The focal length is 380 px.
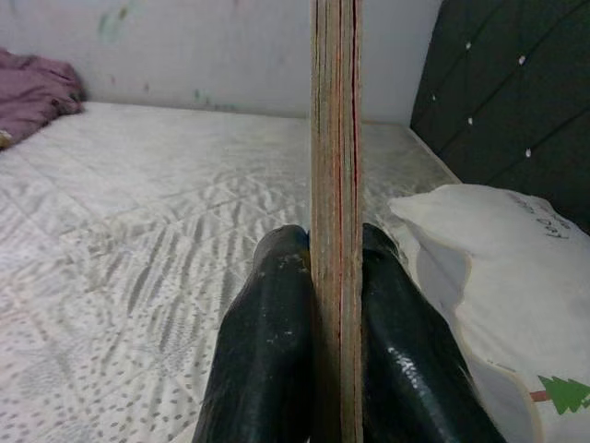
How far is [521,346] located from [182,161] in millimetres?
883

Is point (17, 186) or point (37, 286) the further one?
point (17, 186)

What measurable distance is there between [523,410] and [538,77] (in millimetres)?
725

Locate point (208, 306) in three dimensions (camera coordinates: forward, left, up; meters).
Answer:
(0.597, 0.142, -0.136)

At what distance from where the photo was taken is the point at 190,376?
0.492 meters

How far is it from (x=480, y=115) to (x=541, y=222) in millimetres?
518

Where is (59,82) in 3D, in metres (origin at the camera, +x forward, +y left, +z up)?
(1.253, 0.801, 0.467)

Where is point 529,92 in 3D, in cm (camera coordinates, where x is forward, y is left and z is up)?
(83.8, -52.1, 28.9)

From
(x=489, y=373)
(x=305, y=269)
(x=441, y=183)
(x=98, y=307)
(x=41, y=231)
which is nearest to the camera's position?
(x=305, y=269)

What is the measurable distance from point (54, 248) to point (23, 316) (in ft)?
0.534

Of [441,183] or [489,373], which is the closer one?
[489,373]

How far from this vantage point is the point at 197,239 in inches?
29.20

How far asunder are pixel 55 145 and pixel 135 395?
0.858m

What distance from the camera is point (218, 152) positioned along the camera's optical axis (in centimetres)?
109.6

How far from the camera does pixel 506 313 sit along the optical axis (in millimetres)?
472

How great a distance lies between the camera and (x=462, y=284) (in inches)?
21.01

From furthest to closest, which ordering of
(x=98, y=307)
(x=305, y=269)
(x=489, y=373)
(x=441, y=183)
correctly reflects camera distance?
(x=441, y=183), (x=98, y=307), (x=489, y=373), (x=305, y=269)

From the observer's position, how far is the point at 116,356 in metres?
0.506

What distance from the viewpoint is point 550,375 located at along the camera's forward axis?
0.401 meters

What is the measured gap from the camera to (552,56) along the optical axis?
0.782 m

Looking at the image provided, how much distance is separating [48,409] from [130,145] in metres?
0.803

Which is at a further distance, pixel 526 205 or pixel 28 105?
pixel 28 105

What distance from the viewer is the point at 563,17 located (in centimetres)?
76.2
